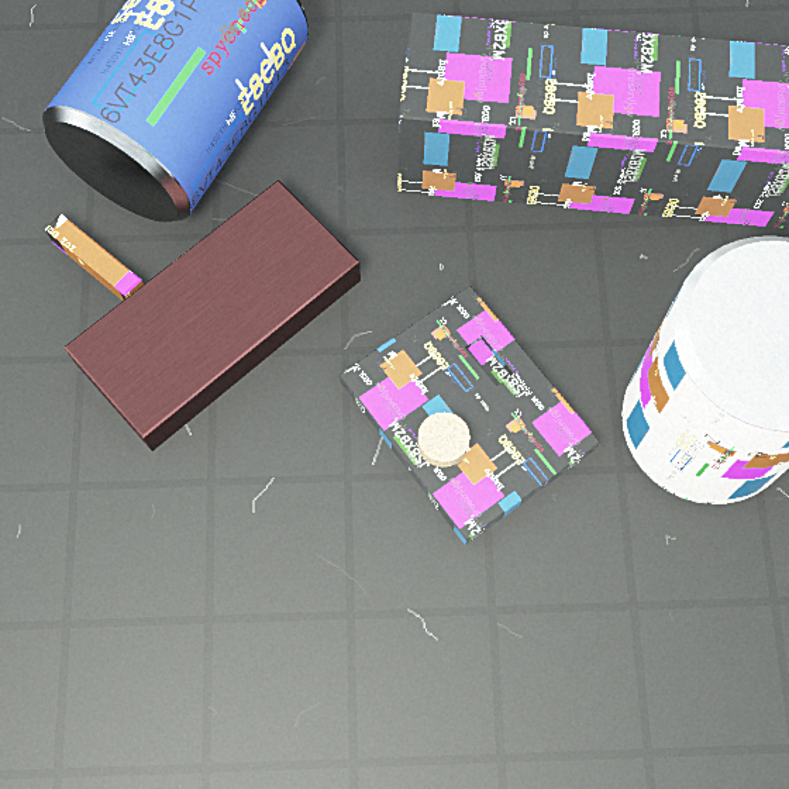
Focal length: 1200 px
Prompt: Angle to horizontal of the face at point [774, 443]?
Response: 90 deg

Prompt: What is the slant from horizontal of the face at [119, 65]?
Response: 11 deg

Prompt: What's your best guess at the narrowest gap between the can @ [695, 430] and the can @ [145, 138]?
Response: 200 mm

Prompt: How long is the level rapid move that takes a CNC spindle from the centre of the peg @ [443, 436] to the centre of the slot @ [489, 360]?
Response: 42 mm

